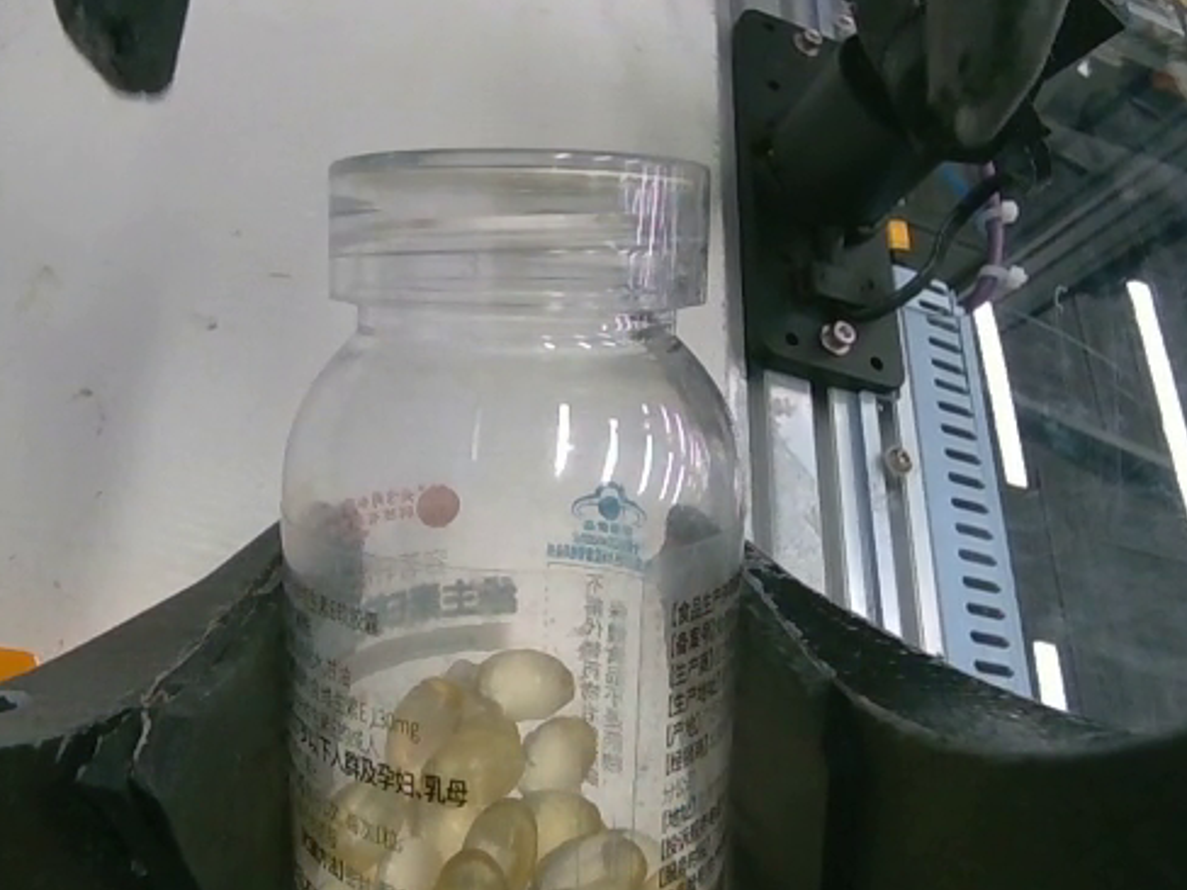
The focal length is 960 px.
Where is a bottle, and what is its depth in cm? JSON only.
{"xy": [514, 494], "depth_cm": 8.6}
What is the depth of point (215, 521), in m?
0.273
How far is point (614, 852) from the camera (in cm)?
9.0
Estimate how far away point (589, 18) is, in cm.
42.4
